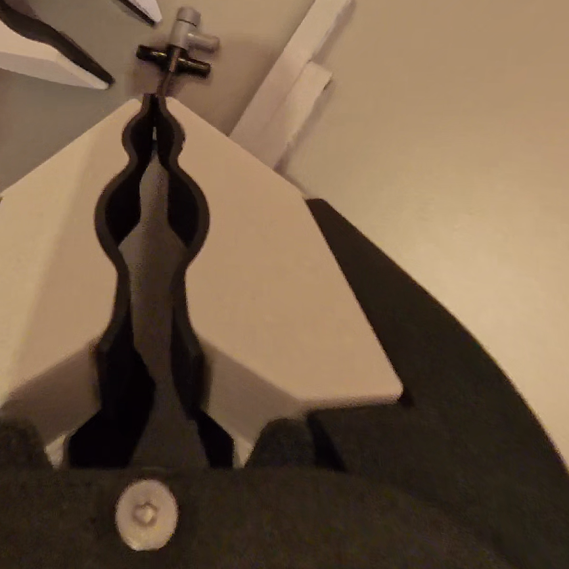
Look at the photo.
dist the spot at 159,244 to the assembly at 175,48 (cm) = 6.3
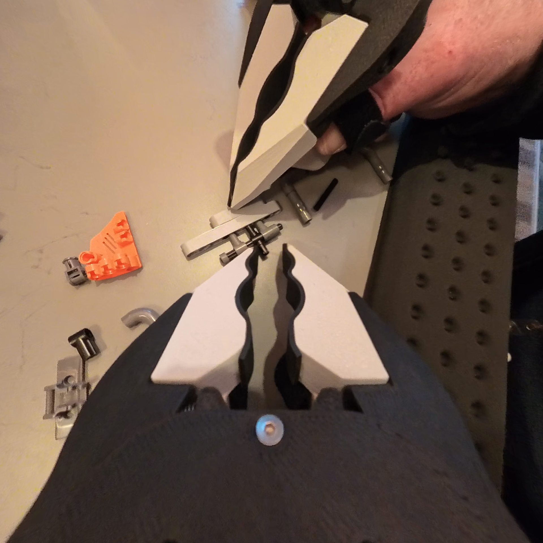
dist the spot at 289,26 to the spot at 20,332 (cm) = 21.1
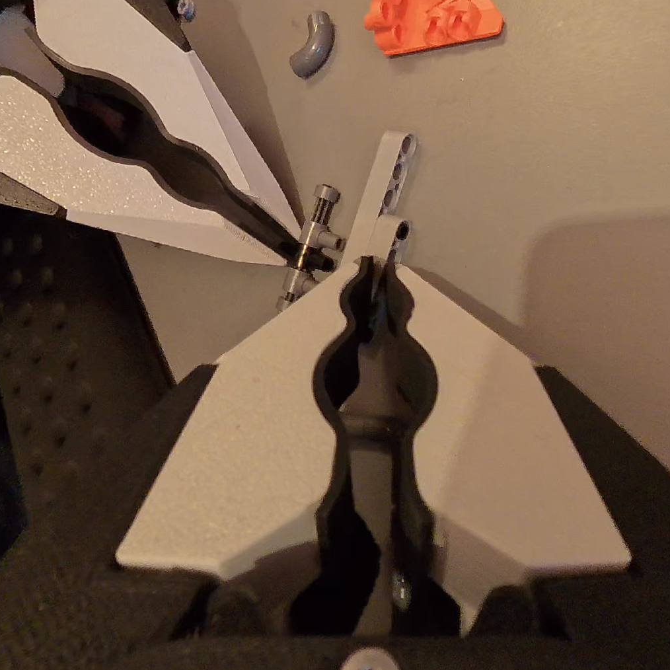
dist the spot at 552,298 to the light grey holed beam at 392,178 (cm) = 5.9
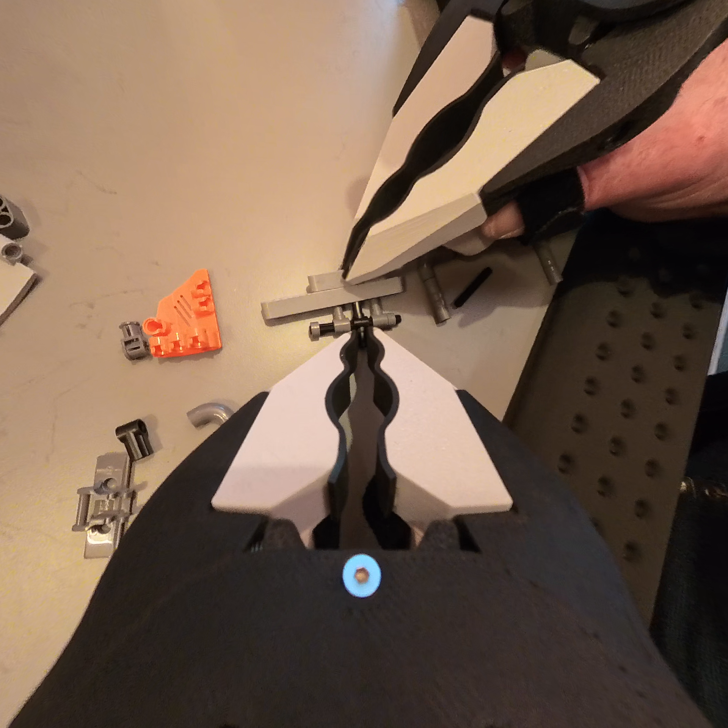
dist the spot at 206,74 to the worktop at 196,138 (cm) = 3.8
